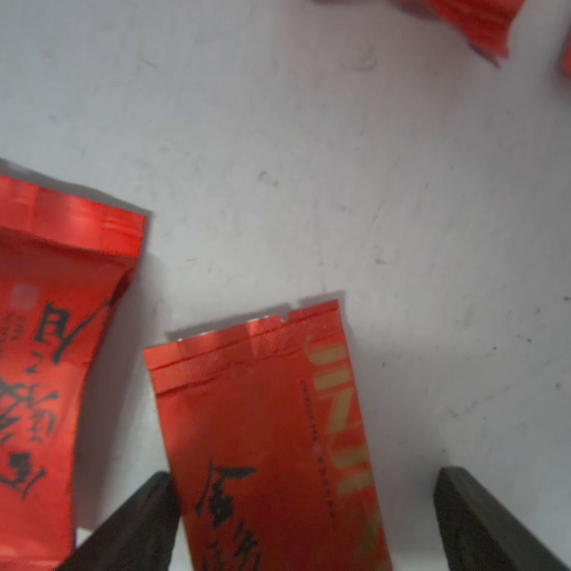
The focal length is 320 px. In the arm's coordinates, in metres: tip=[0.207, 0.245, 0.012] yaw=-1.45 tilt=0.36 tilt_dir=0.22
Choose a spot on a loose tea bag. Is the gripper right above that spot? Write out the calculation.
Loose tea bag: pixel (266, 420)
Where the gripper would land: (280, 476)
Error right in the picture ≈ -0.003 m
Error up in the picture ≈ 0.022 m
Picture right, in the arm's axes = (cos(yaw), sin(yaw)) = (cos(-1.45), sin(-1.45)) = (0.121, -0.993)
Picture up, in the arm's axes = (-sin(yaw), cos(yaw)) = (0.993, 0.121)
Move = error right × picture right + error up × picture up = -0.003 × (0.121, -0.993) + 0.022 × (0.993, 0.121) = (0.021, 0.006) m
Target = tip + move = (0.207, 0.245) + (0.021, 0.006) = (0.228, 0.251) m
Distance to move = √(0.021² + 0.006²) = 0.022 m
Lined up (within 0.02 m)? 0.022 ≥ 0.02, so no
